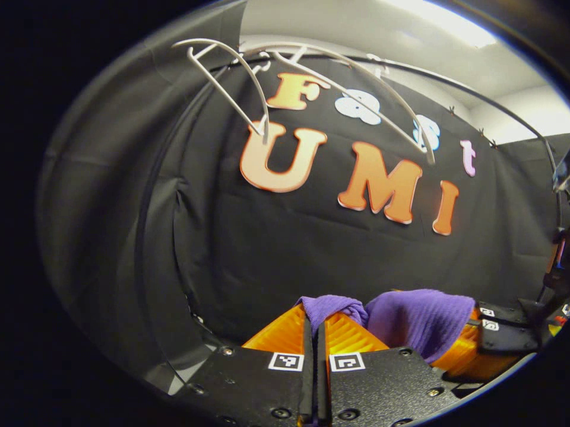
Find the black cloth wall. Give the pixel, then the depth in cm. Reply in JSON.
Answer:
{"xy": [306, 249], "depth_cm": 67.2}

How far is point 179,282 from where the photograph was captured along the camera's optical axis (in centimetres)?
63.8

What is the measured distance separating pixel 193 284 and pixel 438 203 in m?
1.146

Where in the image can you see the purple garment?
(419, 321)

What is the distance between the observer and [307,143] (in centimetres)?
66.3

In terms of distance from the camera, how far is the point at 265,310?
682 mm

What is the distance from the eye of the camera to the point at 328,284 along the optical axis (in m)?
0.665

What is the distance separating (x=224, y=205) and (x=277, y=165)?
255 mm

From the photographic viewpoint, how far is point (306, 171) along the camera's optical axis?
670 mm

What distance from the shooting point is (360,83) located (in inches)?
26.19

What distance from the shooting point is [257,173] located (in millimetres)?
673

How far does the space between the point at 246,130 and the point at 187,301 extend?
0.826 m

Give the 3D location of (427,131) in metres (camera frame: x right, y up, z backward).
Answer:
(0.658, 0.465, -0.640)

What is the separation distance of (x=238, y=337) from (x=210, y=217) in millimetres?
644

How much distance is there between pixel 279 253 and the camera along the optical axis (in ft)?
2.220

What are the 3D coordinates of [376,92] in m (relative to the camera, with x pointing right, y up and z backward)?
(0.408, 0.681, -0.663)
